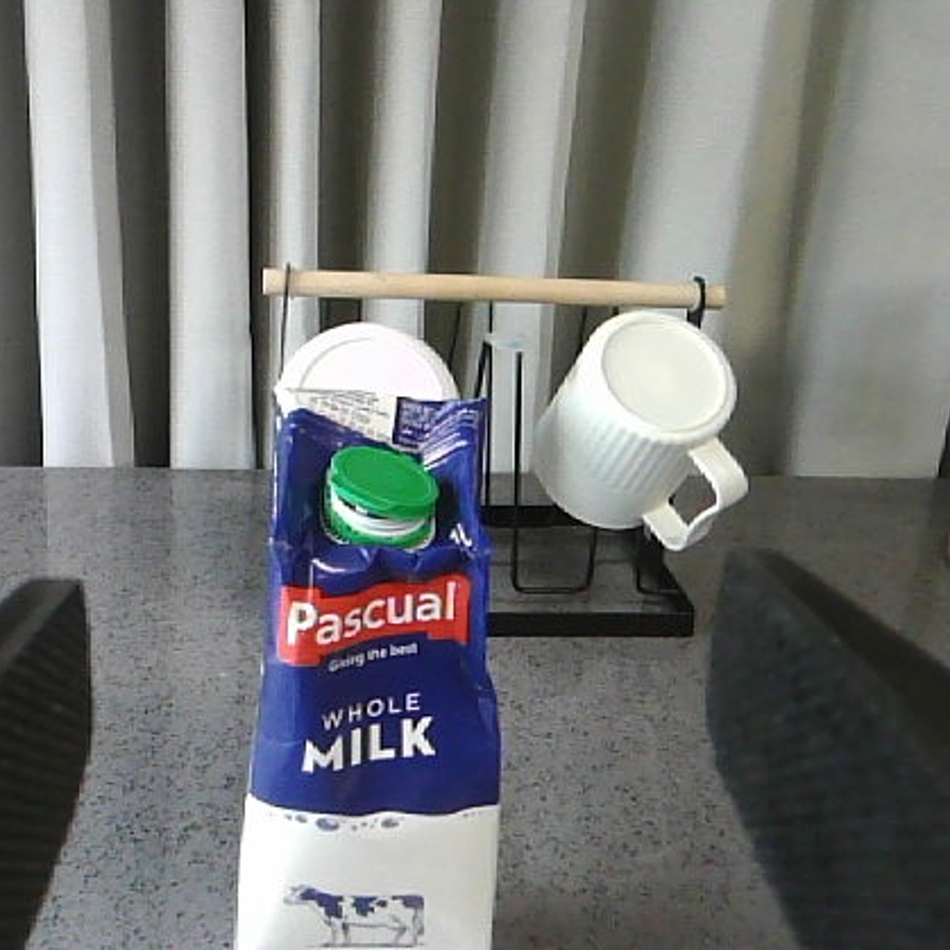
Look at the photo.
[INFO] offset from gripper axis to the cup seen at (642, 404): 11.0cm right, 13.4cm down
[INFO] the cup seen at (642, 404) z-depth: 53.1cm
